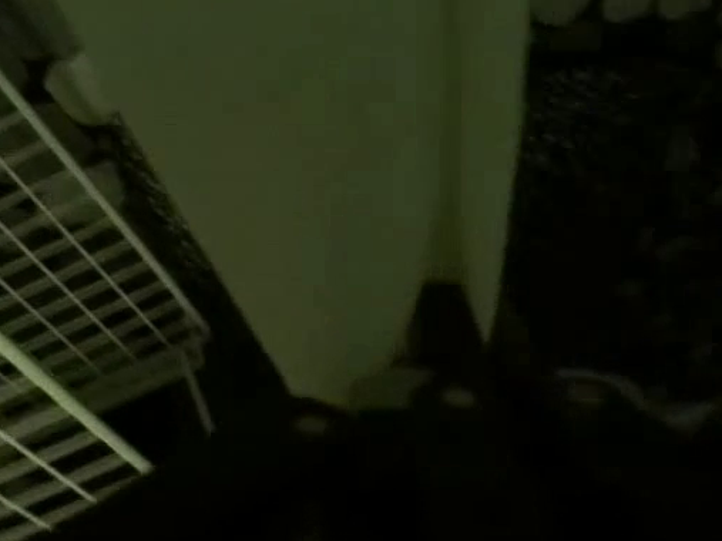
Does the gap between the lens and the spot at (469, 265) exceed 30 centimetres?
No.
